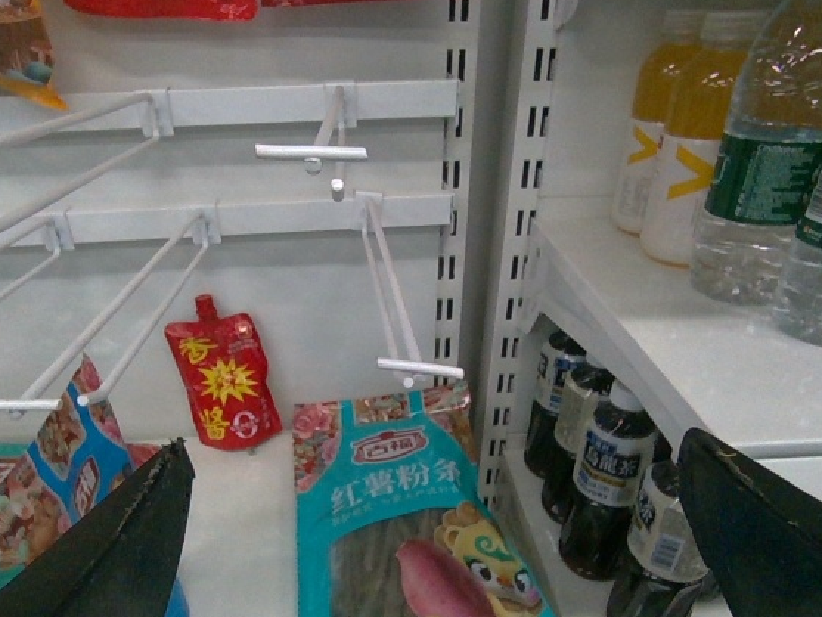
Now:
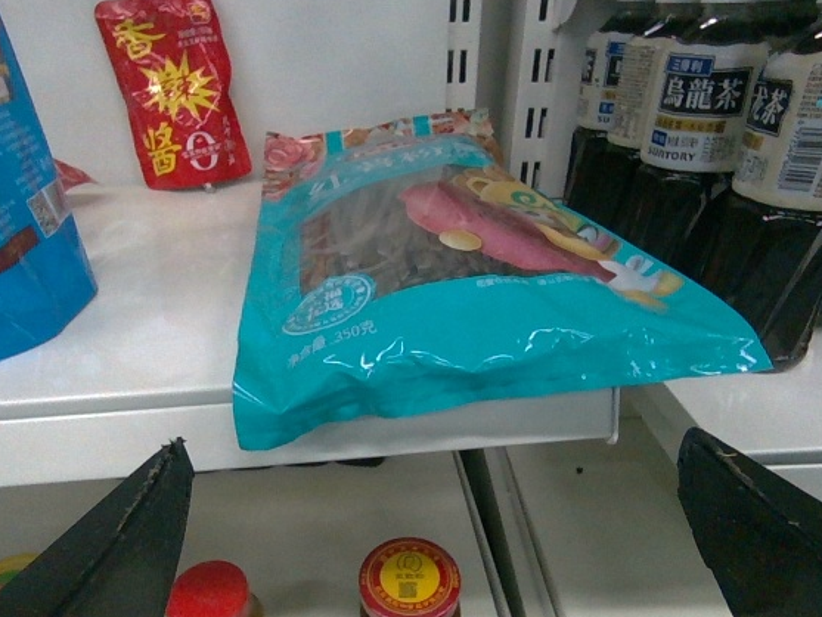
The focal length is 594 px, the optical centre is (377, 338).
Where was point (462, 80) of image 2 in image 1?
[447, 353]
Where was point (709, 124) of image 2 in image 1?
[615, 482]
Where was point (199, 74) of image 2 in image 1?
[243, 369]
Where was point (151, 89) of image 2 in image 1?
[206, 382]
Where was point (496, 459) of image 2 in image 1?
out of view
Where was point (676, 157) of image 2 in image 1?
[595, 494]
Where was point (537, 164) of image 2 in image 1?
[507, 407]
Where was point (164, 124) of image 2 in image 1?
[216, 408]
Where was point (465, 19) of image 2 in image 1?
[449, 315]
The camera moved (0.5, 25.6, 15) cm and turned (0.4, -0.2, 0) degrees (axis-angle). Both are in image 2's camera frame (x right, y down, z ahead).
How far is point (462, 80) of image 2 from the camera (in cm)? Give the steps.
Match in image 1: (447, 353)
Lens distortion: small
Without the rotation = (447, 353) rotated by (-0.4, 0.2, 0) degrees = (449, 357)
Parallax in y = 357 - 80 = 277 px
Pixels from centre = 357 - 338 = 19 px
Depth = (focal length × move down - pixels from centre × move ahead) / parallax = (594 × 25.6 - 19 × 15) / 277 = (15206.4 - 285) / 277 = 14921.4 / 277 = 53.9 cm
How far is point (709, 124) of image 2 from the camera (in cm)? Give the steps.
Match in image 1: (615, 482)
Lens distortion: small
Without the rotation = (615, 482) rotated by (-0.4, 0.2, 0) degrees = (618, 487)
Parallax in y = 487 - 124 = 363 px
Pixels from centre = 487 - 338 = 149 px
Depth = (focal length × move down - pixels from centre × move ahead) / parallax = (594 × 25.6 - 149 × 15) / 363 = (15206.4 - 2235) / 363 = 12971.4 / 363 = 35.7 cm
